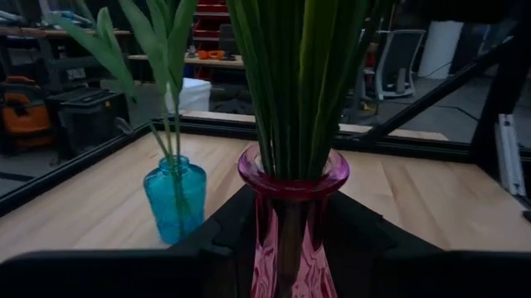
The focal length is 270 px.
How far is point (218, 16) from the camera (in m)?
3.406
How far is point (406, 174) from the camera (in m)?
0.490
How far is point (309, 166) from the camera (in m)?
0.082
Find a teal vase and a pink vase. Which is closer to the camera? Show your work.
Teal vase: pixel (177, 212), depth ≈ 30.4 cm
Pink vase: pixel (292, 274), depth ≈ 9.1 cm
Comparison: 9.1 < 30.4
Closer to the camera: pink vase
